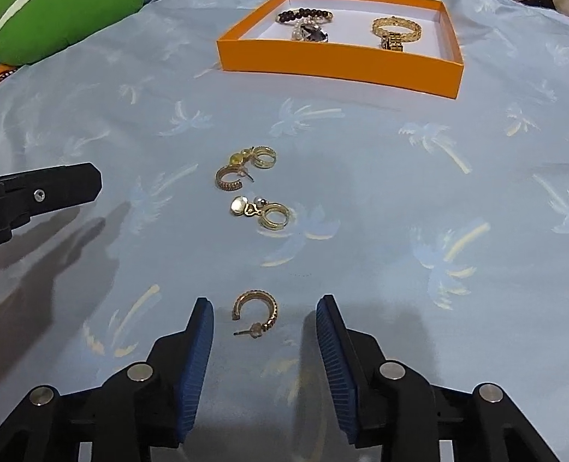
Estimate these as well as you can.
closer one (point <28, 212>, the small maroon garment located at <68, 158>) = Can't see any small maroon garment.
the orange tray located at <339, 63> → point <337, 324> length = 21.6 cm.
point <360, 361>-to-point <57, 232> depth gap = 8.8 cm.
